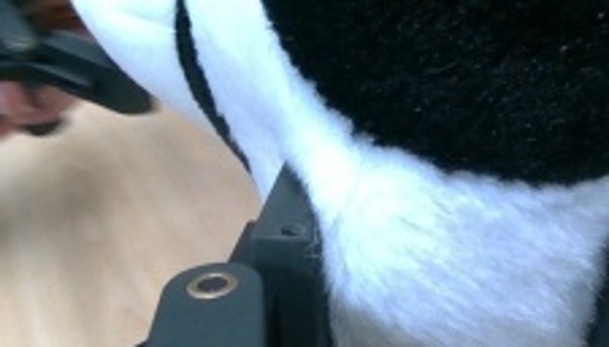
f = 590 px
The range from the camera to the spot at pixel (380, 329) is 83 mm.
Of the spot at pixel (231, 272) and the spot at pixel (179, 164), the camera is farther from the spot at pixel (179, 164).
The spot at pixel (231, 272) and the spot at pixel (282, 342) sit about 13 mm from each other.
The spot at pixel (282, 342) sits 80 mm from the camera.
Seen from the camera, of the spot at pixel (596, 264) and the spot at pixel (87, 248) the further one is the spot at pixel (87, 248).
